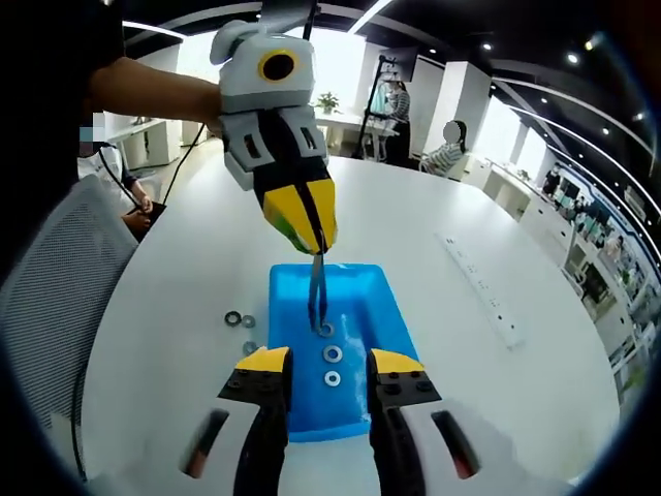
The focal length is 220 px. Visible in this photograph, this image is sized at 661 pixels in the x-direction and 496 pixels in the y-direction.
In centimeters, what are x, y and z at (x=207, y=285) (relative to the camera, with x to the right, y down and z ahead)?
(-15.7, 4.2, 24.2)

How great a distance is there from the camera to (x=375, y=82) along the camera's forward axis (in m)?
1.40

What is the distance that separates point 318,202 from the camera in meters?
0.14

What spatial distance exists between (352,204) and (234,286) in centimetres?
31.0

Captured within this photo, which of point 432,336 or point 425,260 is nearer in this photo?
point 432,336

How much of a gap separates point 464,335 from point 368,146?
2.40m

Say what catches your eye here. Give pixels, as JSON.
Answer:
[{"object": "washer", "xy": [327, 329]}, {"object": "tweezers", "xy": [317, 290]}]

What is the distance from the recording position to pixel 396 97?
162.6cm

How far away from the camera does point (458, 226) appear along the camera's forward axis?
48.7 centimetres

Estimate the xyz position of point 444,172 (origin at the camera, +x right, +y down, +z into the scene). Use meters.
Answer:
(1.078, -0.771, 1.784)

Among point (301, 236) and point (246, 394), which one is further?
point (301, 236)

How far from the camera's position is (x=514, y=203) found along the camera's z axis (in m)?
2.27

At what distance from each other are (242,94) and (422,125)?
4.50 m

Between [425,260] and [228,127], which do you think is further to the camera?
[425,260]

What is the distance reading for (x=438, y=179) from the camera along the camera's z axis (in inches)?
31.67

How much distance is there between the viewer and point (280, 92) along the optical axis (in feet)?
0.43

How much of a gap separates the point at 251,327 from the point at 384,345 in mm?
143

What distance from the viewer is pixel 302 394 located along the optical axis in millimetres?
168
